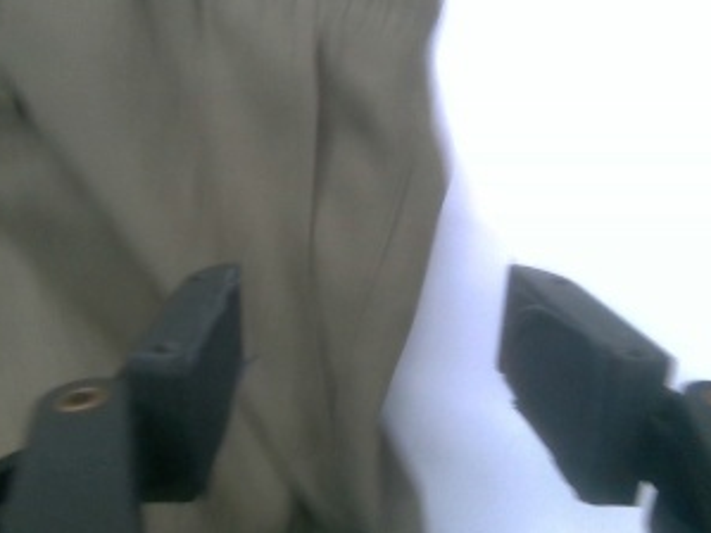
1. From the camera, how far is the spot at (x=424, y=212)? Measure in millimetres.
188 millimetres
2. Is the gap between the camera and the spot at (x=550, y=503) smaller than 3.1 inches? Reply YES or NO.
NO
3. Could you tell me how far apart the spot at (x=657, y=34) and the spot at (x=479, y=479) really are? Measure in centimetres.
19 centimetres
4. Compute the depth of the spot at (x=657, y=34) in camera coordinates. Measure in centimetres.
21 centimetres
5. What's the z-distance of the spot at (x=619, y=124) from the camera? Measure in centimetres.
20 centimetres
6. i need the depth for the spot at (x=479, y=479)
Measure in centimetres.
16 centimetres
